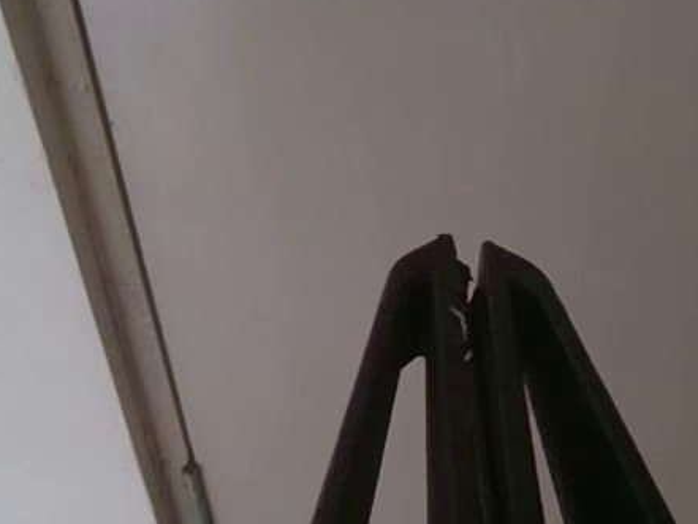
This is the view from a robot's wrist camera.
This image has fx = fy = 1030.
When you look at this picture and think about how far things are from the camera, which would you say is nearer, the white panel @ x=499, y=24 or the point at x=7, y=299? The white panel @ x=499, y=24
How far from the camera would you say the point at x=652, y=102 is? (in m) Approximately 0.897 m
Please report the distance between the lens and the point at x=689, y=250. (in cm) Approximately 100.1 cm
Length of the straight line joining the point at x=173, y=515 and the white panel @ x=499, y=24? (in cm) Approximately 74.0 cm
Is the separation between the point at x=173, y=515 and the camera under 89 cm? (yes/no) No
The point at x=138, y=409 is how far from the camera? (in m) Approximately 1.151 m
